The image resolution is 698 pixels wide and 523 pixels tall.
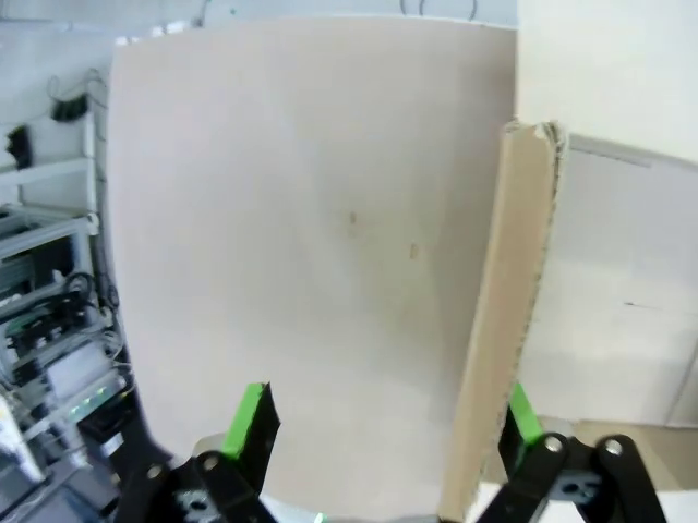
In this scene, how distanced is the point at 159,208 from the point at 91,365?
6.084ft

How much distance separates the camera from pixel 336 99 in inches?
12.00

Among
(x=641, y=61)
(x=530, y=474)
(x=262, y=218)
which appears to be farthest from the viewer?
(x=262, y=218)

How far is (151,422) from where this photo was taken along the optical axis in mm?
545

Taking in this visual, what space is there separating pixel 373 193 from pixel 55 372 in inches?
78.10

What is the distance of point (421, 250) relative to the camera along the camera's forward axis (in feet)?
1.053

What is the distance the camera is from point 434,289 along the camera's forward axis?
32.8 cm

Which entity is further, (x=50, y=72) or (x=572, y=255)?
(x=50, y=72)

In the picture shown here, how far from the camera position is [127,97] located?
377 millimetres

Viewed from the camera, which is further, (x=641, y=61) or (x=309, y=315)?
(x=309, y=315)

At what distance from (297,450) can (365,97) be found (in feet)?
1.305

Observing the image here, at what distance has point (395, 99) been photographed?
290 mm

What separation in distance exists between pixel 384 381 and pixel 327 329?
76 millimetres

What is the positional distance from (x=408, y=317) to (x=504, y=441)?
0.229m

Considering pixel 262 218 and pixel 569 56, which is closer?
pixel 569 56

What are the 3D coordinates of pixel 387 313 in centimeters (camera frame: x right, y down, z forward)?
(3.5, 4.1, 34.9)

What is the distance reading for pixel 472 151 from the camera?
0.283 metres

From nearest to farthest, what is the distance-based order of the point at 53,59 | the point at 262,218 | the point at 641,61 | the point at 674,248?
the point at 641,61
the point at 674,248
the point at 262,218
the point at 53,59

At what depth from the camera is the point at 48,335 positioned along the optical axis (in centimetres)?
157.7

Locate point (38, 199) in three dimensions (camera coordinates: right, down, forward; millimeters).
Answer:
(-1878, -409, 1851)

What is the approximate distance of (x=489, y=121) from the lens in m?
0.272

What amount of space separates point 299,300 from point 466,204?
0.178 metres

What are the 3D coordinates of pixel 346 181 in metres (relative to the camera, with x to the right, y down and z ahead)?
(-0.002, -0.072, 0.324)
